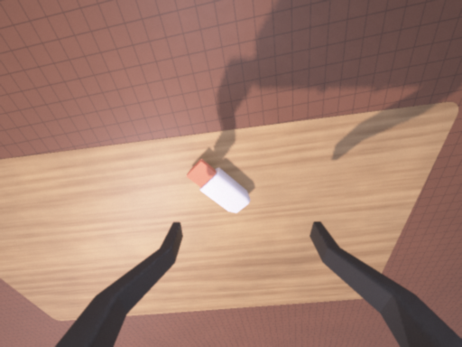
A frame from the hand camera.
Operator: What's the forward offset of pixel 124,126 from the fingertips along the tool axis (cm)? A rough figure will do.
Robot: about 4 cm
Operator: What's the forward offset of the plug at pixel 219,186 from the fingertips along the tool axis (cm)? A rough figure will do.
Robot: about 3 cm
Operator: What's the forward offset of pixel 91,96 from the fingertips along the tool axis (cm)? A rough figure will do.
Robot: about 4 cm
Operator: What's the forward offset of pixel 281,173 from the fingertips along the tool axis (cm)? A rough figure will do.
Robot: about 5 cm
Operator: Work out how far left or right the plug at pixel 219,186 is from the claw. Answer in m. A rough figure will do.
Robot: 0.02 m left
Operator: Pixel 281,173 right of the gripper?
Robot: yes
